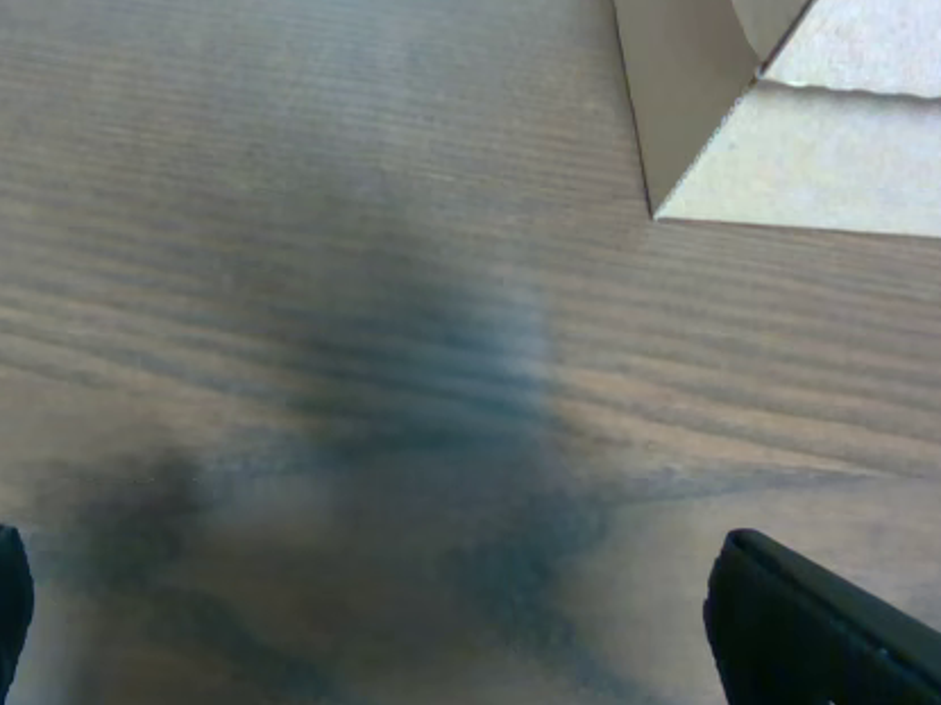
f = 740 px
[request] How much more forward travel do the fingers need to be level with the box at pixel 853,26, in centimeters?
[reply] approx. 9.0 cm
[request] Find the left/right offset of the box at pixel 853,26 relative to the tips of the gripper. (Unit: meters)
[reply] 0.101 m right
